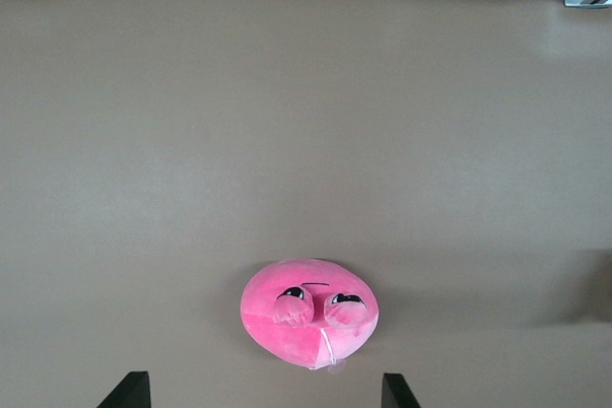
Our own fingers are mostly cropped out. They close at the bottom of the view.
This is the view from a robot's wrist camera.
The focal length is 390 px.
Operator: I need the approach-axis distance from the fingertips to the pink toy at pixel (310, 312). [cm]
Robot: Approximately 27.5 cm.
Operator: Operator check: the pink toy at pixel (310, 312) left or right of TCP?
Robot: Right.
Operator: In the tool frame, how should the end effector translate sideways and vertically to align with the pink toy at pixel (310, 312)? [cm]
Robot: 3.2 cm to the right and 3.4 cm down.
